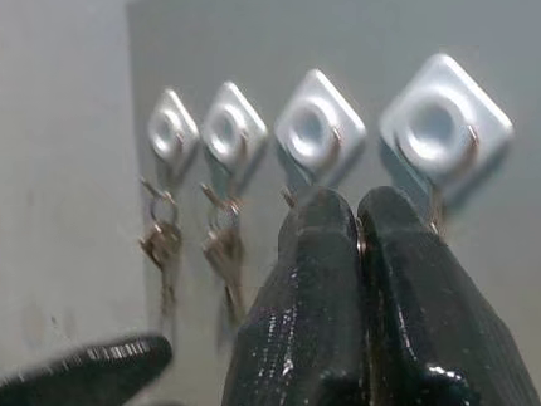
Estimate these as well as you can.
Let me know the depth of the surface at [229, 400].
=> 5.9 cm
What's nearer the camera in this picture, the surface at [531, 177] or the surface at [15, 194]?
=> the surface at [531, 177]
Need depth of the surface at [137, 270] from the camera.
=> 38.5 cm
